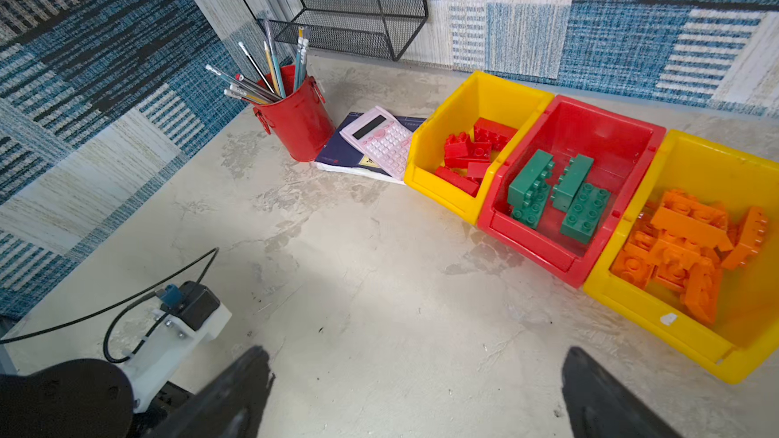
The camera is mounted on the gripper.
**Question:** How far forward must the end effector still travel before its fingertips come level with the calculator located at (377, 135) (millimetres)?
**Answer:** Around 409 mm forward.

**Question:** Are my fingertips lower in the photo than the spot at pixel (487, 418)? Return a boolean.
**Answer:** False.

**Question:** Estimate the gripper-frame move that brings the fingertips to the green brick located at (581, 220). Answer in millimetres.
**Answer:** Shift 190 mm to the right, 82 mm down and 227 mm forward.

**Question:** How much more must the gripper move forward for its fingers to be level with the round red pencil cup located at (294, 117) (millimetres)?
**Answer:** Around 399 mm forward.

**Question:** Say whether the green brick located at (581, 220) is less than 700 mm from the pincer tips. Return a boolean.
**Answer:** True

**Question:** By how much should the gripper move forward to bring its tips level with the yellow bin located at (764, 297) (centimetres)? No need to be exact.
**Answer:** Around 11 cm forward.

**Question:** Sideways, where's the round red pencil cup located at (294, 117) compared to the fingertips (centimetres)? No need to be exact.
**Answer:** Probably 18 cm to the left.

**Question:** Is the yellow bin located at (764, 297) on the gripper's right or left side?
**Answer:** It's right for the yellow bin located at (764, 297).

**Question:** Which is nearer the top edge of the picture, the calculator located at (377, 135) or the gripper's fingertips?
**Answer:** The calculator located at (377, 135) is nearer the top of the picture than the gripper's fingertips.

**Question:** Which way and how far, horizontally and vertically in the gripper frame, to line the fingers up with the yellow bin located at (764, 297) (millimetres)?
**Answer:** The sideways and vertical offset from the gripper's axis to the yellow bin located at (764, 297) is 277 mm to the right and 82 mm down.

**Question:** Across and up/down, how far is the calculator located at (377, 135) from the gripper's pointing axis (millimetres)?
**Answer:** In the gripper's frame, pointing the fingers straight at the calculator located at (377, 135) calls for a shift of 55 mm to the left and 40 mm down.

